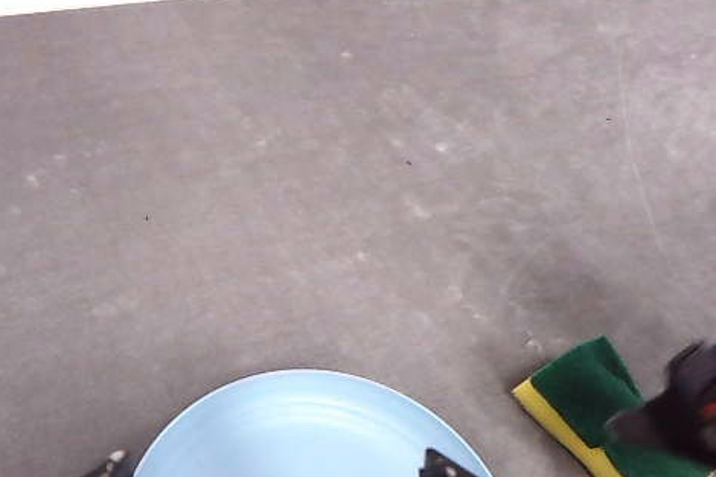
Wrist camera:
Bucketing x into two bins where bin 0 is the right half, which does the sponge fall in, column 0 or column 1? Column 0
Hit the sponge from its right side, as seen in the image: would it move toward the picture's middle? Yes
